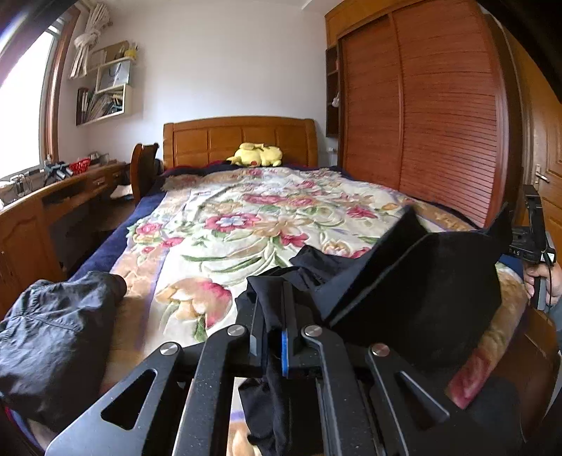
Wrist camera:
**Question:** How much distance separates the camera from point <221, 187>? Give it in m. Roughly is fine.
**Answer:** 1.2 m

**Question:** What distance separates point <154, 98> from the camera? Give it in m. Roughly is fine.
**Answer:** 1.4 m

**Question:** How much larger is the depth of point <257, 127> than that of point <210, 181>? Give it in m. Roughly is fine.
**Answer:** 0.3 m

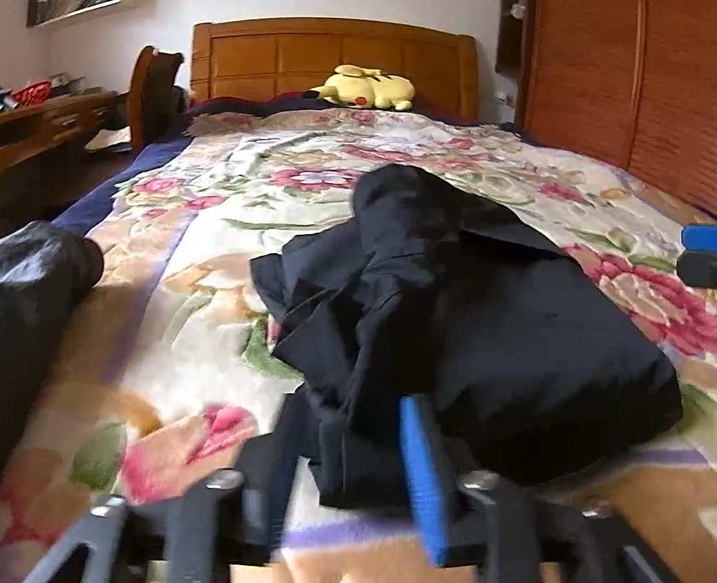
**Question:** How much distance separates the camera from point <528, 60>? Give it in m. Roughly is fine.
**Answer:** 1.4 m

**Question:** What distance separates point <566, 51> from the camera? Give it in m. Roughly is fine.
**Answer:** 1.2 m

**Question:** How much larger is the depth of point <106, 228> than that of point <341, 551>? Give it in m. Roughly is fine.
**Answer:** 0.3 m

